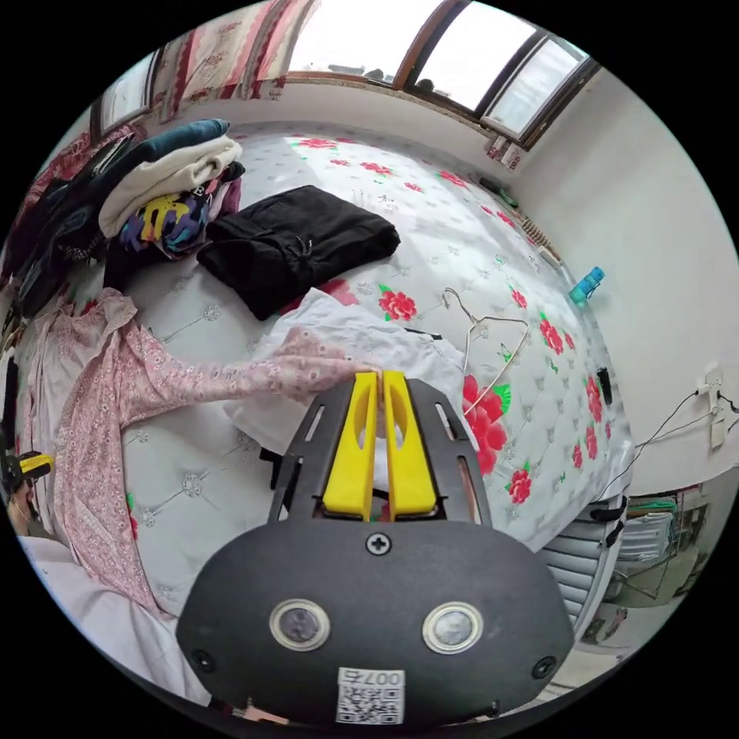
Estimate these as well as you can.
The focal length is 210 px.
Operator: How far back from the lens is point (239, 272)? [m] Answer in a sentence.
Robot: Point (239, 272) sits about 0.249 meters away.
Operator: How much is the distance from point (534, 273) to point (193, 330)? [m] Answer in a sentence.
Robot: They're about 1.002 meters apart.
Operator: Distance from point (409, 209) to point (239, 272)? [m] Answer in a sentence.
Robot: The distance is about 0.494 meters.
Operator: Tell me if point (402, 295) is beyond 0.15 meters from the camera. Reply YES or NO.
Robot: YES
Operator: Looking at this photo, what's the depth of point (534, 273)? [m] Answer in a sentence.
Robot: It's about 0.614 meters away.
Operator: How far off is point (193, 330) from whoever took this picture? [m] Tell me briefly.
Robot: Around 0.246 meters.
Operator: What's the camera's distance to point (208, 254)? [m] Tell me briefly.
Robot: 0.247 meters.
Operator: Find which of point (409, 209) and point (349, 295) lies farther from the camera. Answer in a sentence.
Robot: The farther one is point (409, 209).
